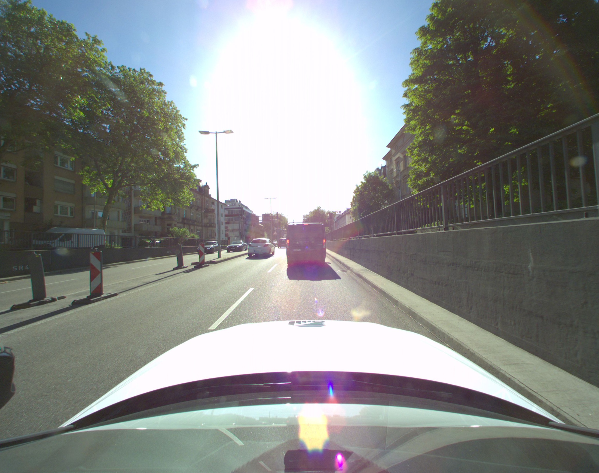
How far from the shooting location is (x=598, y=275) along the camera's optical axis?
1.93 m

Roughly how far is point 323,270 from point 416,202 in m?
5.22

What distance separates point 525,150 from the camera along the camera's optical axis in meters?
2.84

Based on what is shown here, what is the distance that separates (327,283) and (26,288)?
10.8 m

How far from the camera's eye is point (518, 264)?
265 centimetres

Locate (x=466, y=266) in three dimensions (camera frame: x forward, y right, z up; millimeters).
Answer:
(3484, 2532, -478)

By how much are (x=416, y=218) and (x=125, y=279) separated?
10.7 metres

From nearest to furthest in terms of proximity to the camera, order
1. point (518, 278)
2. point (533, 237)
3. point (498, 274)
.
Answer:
point (533, 237)
point (518, 278)
point (498, 274)

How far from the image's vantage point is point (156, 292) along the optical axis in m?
6.29

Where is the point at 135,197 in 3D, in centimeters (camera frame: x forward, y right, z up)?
(3627, -2726, 606)

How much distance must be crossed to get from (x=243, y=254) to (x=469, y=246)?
16.9m

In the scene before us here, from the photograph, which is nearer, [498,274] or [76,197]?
[498,274]

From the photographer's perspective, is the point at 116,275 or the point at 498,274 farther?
the point at 116,275

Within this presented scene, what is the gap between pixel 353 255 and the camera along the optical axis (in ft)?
38.1

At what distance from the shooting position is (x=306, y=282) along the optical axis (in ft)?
24.3

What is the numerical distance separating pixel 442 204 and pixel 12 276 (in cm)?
1821

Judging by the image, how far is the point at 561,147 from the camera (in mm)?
2480

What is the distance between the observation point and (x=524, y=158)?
286 cm

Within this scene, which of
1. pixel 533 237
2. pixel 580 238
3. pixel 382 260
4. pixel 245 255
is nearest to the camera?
pixel 580 238

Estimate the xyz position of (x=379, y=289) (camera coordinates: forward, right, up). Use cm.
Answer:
(596, 201, -141)

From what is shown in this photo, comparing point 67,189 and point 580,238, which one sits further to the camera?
point 67,189

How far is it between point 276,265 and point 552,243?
35.0ft

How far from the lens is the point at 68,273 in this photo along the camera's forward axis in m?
12.6
